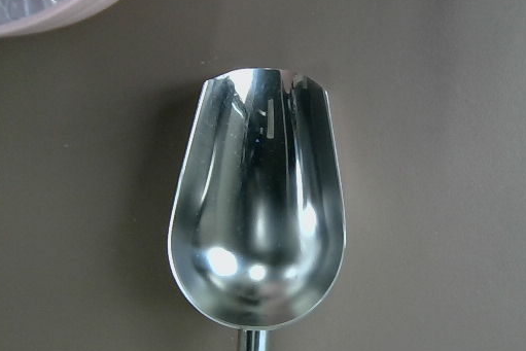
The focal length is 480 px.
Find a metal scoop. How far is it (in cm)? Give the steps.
Pixel: (256, 235)
Endpoints: (168, 240), (337, 271)
Apparent size = sqrt((337 - 168)^2 + (271 - 240)^2) = 172 px
Real size: about 9.5 cm
Depth = focal length * real size / apparent size = 480 * 9.5 / 172 = 26.5 cm
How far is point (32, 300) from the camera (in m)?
0.311
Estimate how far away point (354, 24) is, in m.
0.282
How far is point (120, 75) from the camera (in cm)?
28.8
